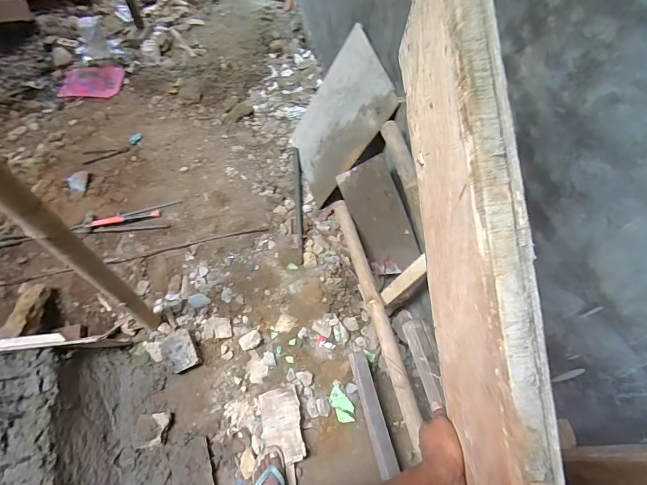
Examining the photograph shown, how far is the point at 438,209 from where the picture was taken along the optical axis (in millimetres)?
471

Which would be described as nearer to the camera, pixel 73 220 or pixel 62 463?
pixel 62 463

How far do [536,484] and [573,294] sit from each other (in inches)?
23.52

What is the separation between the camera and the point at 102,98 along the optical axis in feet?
7.123

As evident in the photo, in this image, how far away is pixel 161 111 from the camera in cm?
212.8

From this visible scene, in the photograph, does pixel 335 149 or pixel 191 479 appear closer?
pixel 191 479

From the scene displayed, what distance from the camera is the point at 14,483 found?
3.585 ft

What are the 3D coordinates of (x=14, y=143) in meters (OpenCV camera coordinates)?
(-1.601, -0.516, 1.937)

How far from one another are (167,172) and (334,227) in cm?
86.4

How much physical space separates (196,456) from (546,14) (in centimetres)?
156.6

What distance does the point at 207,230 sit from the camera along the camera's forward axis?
66.76 inches

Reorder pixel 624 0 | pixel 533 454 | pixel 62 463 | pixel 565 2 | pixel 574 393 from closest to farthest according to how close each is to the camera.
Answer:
pixel 533 454, pixel 624 0, pixel 565 2, pixel 574 393, pixel 62 463

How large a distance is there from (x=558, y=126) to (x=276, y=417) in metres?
1.234

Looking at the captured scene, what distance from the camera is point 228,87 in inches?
88.93

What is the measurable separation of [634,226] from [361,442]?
112.7cm

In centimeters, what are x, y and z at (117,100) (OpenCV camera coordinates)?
(-119.3, -82.2, 216.4)

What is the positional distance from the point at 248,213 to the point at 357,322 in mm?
713

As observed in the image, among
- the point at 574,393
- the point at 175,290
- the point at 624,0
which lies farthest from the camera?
the point at 175,290

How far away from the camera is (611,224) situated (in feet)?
2.066

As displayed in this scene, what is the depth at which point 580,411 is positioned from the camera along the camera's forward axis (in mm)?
785

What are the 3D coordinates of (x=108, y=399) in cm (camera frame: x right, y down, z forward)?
(-79.4, 58.2, 138.2)

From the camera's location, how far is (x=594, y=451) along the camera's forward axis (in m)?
0.743

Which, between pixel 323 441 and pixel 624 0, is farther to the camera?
pixel 323 441
